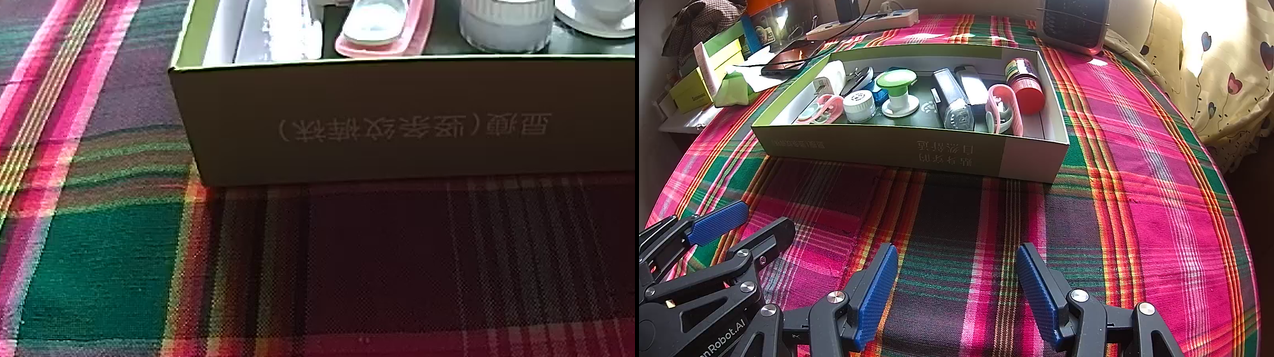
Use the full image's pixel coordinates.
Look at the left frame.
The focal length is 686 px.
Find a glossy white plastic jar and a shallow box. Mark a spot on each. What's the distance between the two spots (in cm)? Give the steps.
Glossy white plastic jar: pixel (507, 5), depth ≈ 17.6 cm
Shallow box: pixel (583, 130), depth ≈ 15.0 cm
Difference across the image ≈ 4.0 cm
Depth difference = 17.6 - 15.0 = 2.6 cm
Straight-line distance = sqrt(difference across the image^2 + depth difference^2) = sqrt(4.0^2 + 2.6^2) = 4.8 cm
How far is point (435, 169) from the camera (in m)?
0.158
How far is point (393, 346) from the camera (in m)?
0.135
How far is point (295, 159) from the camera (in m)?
0.153
